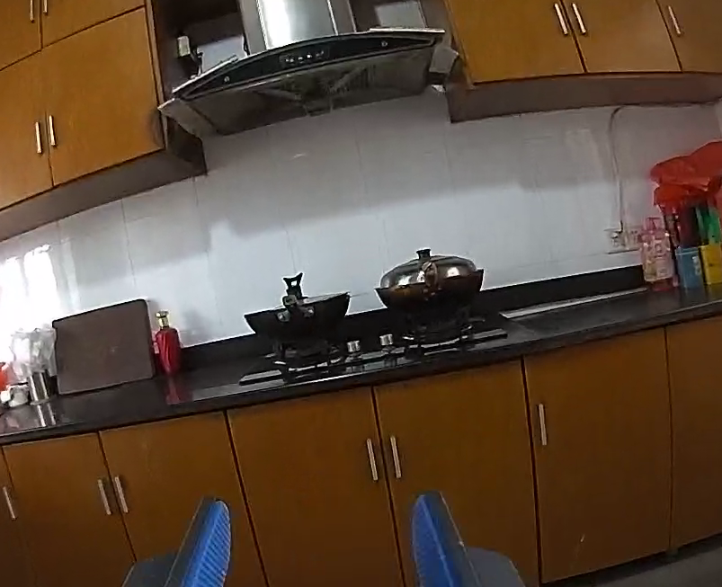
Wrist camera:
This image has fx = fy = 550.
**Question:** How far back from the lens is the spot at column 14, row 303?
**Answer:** The camera is 1.97 m from the spot at column 14, row 303.

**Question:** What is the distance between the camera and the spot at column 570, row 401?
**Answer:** I'd estimate 1.33 m.

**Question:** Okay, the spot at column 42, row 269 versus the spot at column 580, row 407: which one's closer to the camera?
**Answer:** The spot at column 580, row 407 is the nearer one.

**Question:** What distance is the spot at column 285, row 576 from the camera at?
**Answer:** Estimated at 1.36 m.

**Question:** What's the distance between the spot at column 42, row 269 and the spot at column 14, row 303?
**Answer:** It comes to 0.20 m.

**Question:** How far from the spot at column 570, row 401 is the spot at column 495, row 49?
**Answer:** The distance is about 1.02 m.

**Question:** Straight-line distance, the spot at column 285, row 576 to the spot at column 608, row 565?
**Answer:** Looks like 0.93 m.

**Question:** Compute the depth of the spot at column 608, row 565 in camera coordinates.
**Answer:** 1.34 m or so.

